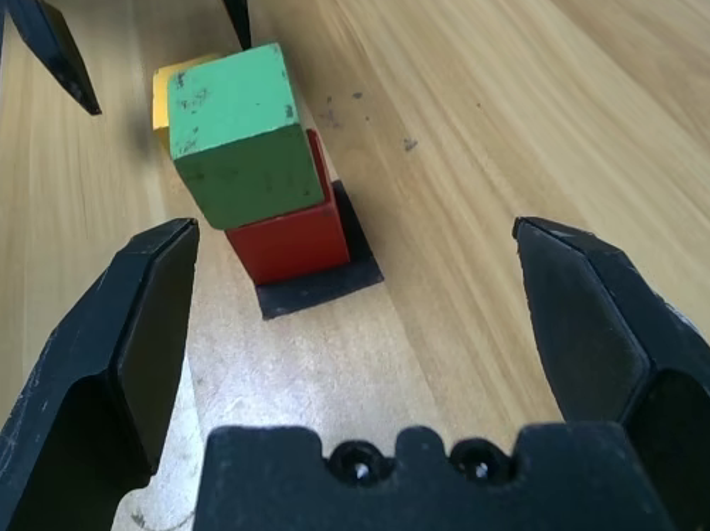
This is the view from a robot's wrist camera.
<question>A graduated filter darkens the photo progressively toward its top edge. Which of the light green matte cube at (241, 156) or the plain red cube at (298, 244) gets darkened more?</question>
<answer>The light green matte cube.</answer>
<question>Is the light green matte cube at (241, 156) lost if only the right half of the frame is kept?</question>
<answer>Yes.</answer>
<question>If you crop this photo a little at a time from the bottom edge, which of the light green matte cube at (241, 156) or the plain red cube at (298, 244) gets cut off first?</question>
<answer>The plain red cube.</answer>
